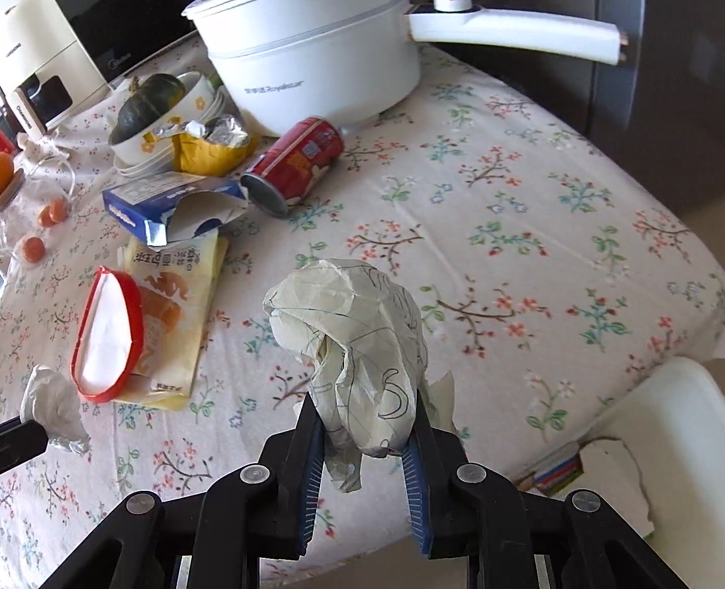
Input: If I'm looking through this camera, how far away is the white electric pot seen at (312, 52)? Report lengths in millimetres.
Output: ~267 millimetres.
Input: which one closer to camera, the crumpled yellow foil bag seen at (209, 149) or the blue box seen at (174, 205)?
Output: The blue box.
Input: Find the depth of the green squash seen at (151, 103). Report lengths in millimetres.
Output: ~331 millimetres.
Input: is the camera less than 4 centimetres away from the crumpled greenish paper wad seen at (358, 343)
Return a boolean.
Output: False
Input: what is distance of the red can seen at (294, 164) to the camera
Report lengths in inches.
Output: ~10.5 inches.
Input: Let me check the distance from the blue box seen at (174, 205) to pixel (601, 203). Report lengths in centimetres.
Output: ~32.8 centimetres.
